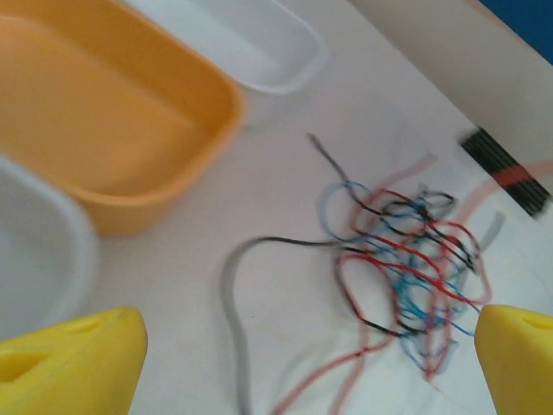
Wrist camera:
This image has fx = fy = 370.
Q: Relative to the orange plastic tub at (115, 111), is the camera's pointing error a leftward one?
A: no
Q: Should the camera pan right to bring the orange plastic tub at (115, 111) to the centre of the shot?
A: no
